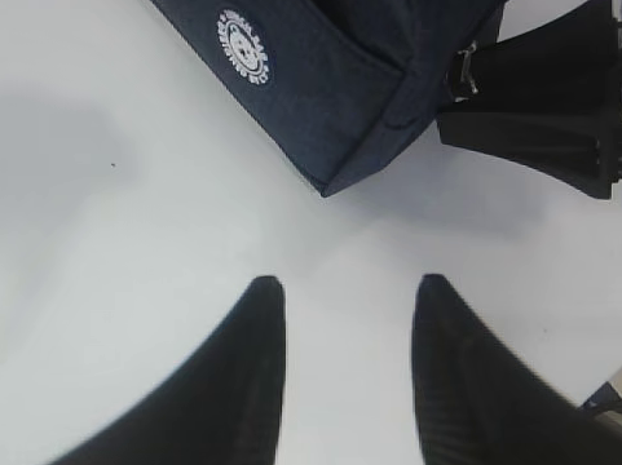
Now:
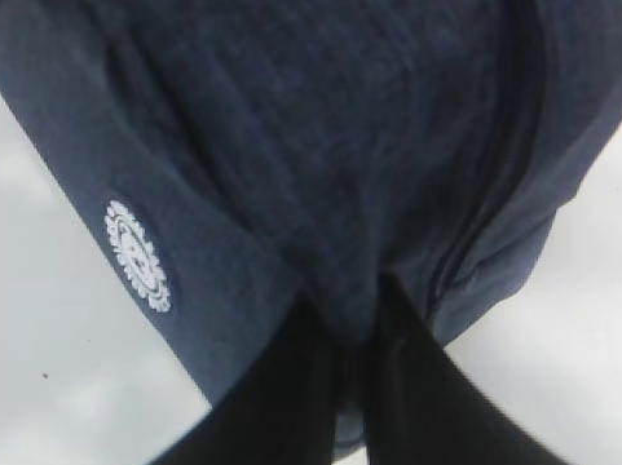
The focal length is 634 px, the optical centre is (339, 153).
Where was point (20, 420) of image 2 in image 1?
[82, 191]
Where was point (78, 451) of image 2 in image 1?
[125, 219]
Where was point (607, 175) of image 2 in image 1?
hidden
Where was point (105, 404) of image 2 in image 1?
[149, 191]
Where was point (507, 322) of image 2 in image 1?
[454, 186]
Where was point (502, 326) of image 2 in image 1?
[450, 188]
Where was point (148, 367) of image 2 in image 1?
[184, 171]
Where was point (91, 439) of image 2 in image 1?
[136, 213]
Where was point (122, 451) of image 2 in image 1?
[159, 225]
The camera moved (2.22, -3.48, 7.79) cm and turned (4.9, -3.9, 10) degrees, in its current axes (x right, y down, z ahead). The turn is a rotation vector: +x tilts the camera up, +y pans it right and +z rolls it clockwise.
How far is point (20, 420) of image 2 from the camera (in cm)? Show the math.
In image 1: (82, 191)
Lens distortion: small
Corrected for the turn = (82, 191) rotated by (-4.9, 3.9, -10) degrees = (143, 284)
Parallax in y = 284 - 420 = -136 px
Pixels from centre = 284 - 153 = 131 px
Depth = (focal length · move down - pixels from centre · move ahead) / parallax = (634 · (-3.48) - 131 · 7.79) / (-136) = (-2206.32 - 1020.49) / (-136) = -3226.81 / (-136) = 23.7 cm
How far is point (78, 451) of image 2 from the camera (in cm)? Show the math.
In image 1: (125, 219)
Lens distortion: small
Corrected for the turn = (125, 219) rotated by (-4.9, 3.9, -10) degrees = (188, 305)
Parallax in y = 305 - 451 = -146 px
Pixels from centre = 305 - 153 = 152 px
Depth = (focal length · move down - pixels from centre · move ahead) / parallax = (634 · (-3.48) - 152 · 7.79) / (-146) = (-2206.32 - 1184.08) / (-146) = -3390.4 / (-146) = 23.2 cm
